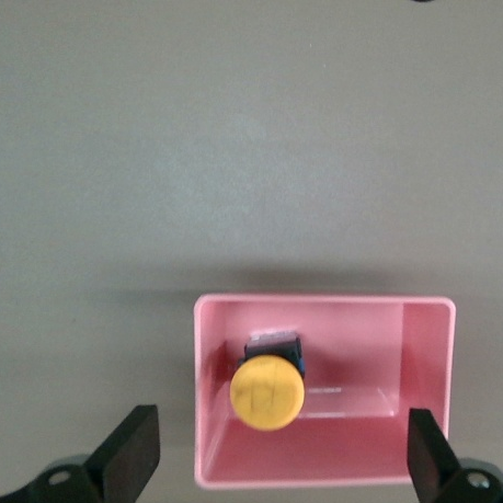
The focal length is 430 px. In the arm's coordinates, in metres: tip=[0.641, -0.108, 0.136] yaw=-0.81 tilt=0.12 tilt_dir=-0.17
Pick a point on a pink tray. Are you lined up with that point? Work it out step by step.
Pink tray: pixel (426, 374)
Spot straight below the gripper: (283, 375)
Offset right in the image ≈ 0.091 m
Offset up in the image ≈ -0.015 m
Image right, in the arm's axes = (cos(yaw), sin(yaw)) = (cos(-0.81), sin(-0.81)) = (0.689, -0.724)
Image up, in the arm's axes = (-sin(yaw), cos(yaw)) = (0.724, 0.689)
Move = offset right · image right + offset up · image up = 0.091 · (0.689, -0.724) + (-0.015) · (0.724, 0.689) = (0.052, -0.076) m
New position = tip + move = (0.641, -0.108) + (0.052, -0.076) = (0.693, -0.184) m
Length of the move = √(0.052² + (-0.076)²) = 0.092 m
Lined up (within 0.02 m)? 0.092 ≥ 0.02, so no
